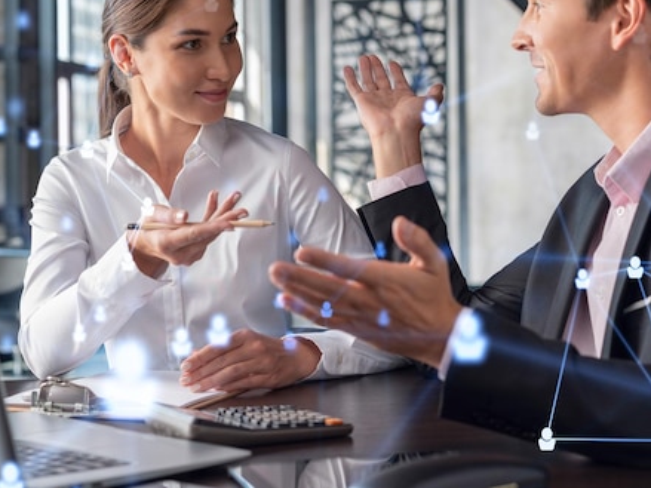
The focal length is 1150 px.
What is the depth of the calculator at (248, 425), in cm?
124.9
